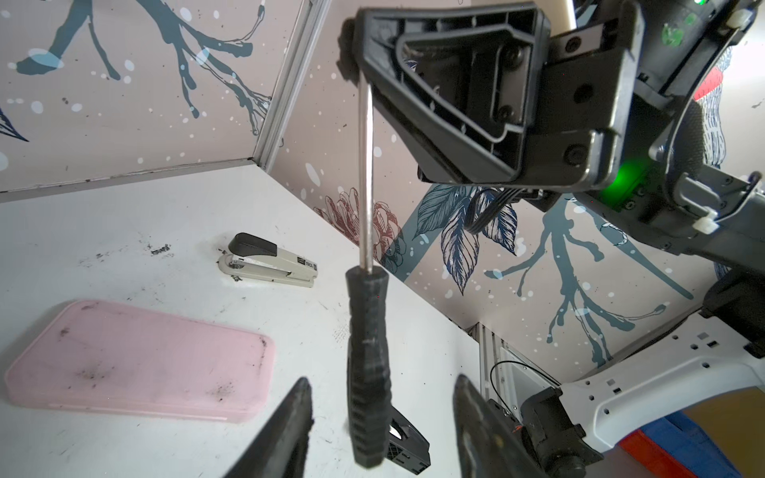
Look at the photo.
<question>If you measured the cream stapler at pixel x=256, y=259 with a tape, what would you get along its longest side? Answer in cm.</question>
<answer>Roughly 14.3 centimeters</answer>
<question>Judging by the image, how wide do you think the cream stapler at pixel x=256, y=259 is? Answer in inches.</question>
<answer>Roughly 2.4 inches</answer>
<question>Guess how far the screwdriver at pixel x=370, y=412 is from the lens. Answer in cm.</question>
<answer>Roughly 9.2 centimeters</answer>
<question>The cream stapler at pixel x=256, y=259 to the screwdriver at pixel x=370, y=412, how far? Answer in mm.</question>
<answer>Roughly 381 millimeters</answer>
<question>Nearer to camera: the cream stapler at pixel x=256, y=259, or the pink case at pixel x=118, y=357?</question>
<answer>The pink case</answer>
